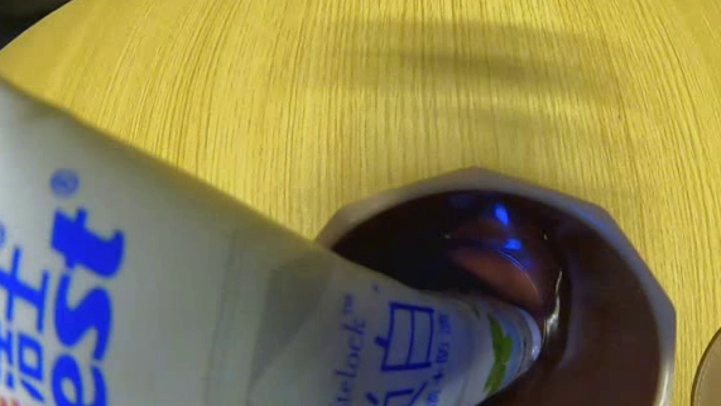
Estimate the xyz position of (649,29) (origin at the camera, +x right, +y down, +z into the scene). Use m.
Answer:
(0.208, -0.172, 0.234)

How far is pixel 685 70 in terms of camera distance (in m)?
0.222

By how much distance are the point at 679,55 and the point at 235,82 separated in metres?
0.336

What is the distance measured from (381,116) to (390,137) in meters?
0.018

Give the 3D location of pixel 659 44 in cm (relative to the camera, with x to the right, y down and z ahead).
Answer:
(21.4, -15.5, 23.0)

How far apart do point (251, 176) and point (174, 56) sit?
0.157 m

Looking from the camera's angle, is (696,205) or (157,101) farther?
(157,101)

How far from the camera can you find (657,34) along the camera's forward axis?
0.232 metres

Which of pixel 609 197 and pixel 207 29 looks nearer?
pixel 609 197

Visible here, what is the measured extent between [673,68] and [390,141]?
22.2 centimetres

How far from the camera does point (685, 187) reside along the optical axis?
200mm

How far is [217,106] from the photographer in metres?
0.274

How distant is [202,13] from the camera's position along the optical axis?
0.304 m

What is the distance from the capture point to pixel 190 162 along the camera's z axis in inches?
10.49

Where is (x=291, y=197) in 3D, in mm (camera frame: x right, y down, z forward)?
(-44, -4, 251)

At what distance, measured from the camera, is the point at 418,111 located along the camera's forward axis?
24.9 cm

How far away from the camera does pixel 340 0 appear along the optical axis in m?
0.286

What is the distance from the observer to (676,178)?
7.94 inches

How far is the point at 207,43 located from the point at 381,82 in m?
0.158

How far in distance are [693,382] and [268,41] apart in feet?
1.347
